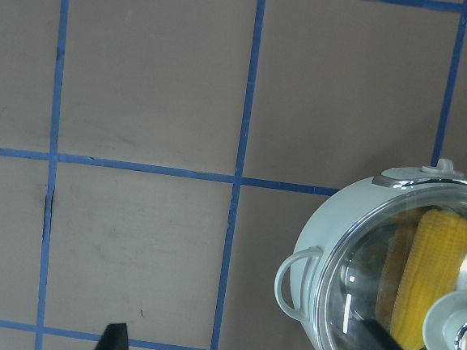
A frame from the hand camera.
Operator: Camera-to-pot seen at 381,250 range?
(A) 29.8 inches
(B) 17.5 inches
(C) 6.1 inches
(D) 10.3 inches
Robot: (B)
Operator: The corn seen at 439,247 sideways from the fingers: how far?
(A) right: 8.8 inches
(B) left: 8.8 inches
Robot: (A)
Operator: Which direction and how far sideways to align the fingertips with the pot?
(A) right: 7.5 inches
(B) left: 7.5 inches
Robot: (A)
